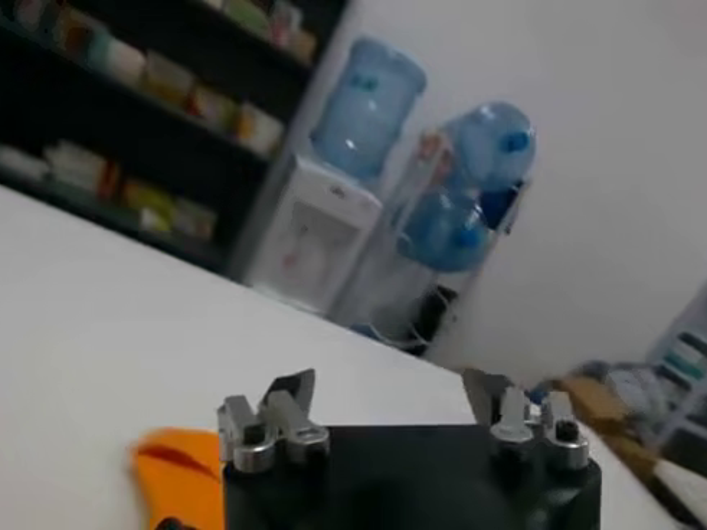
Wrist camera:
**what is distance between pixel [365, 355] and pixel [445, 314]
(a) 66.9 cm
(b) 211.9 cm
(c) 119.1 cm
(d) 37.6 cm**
(c)

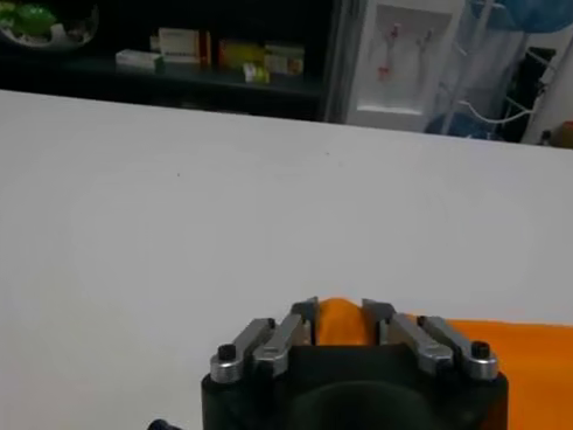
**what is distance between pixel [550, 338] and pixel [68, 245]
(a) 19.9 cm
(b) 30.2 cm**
(b)

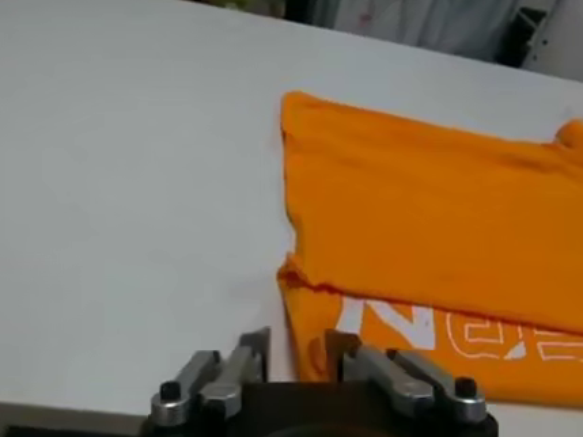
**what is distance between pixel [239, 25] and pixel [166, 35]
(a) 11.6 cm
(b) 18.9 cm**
(a)

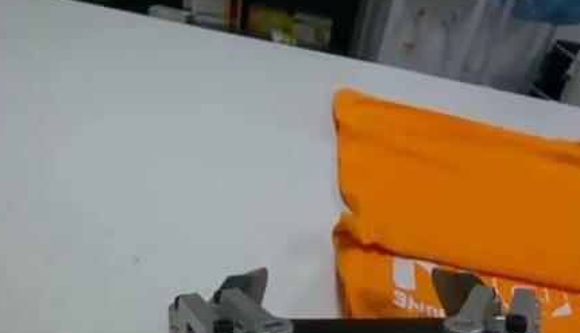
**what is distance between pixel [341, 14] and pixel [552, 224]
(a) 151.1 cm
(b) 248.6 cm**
(a)

